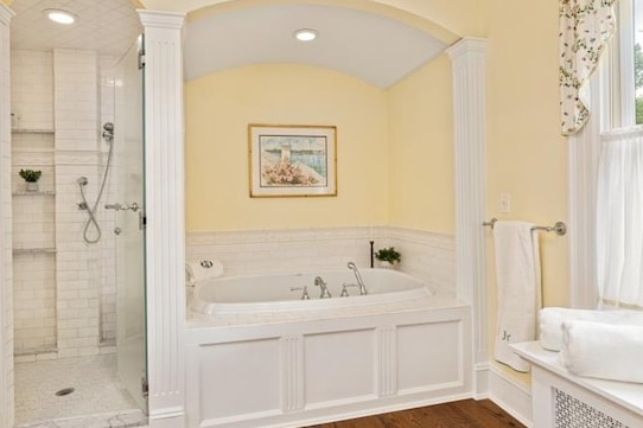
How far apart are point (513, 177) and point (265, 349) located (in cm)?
176

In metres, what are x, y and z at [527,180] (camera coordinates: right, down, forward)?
(1.17, -0.19, 2.45)

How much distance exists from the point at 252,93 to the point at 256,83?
0.31ft

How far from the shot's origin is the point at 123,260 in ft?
8.74

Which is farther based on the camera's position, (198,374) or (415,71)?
(415,71)

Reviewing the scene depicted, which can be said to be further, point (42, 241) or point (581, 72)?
point (42, 241)

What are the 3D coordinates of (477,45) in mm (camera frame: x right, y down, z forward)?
(991, -1073, 2699)

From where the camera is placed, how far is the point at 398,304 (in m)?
2.70

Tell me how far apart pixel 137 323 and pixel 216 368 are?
0.54m

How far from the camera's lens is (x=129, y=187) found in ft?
8.15

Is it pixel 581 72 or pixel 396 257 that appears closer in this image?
pixel 581 72

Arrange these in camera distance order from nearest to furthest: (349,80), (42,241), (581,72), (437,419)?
1. (581,72)
2. (437,419)
3. (42,241)
4. (349,80)

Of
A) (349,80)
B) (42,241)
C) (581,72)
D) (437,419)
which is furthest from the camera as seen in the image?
(349,80)

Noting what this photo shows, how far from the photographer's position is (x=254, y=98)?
3666mm

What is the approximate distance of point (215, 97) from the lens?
11.7ft

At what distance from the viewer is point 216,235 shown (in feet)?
11.8

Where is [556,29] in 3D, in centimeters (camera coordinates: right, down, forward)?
(121, -95, 220)

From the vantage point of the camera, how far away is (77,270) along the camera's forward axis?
3.32 metres

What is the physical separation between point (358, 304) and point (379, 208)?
1.52 m

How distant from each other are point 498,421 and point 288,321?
52.2 inches

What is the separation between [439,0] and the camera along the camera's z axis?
2637 mm

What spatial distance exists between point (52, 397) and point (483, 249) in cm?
281

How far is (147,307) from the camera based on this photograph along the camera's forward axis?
2.17m
